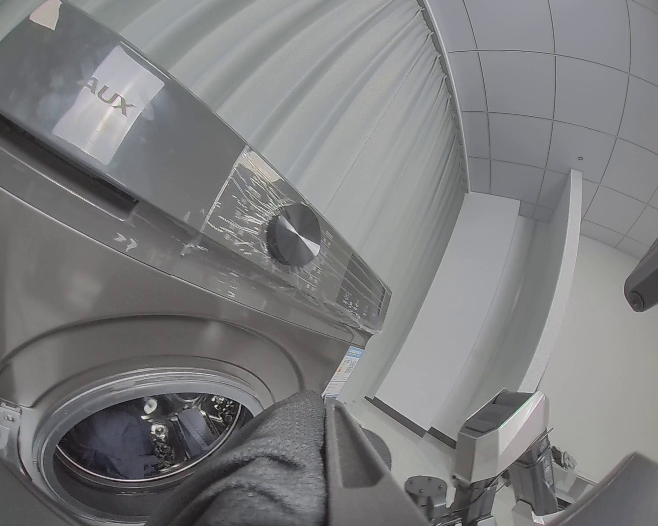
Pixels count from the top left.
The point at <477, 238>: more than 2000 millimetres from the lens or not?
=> Yep
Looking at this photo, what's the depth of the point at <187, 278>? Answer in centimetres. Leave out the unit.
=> 15.8
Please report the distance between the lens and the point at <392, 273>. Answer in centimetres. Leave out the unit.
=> 166.4
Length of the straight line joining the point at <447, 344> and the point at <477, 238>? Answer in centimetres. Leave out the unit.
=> 129.6
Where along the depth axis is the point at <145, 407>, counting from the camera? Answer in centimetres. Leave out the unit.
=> 41.0
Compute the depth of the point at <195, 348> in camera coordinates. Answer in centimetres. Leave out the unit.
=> 18.9
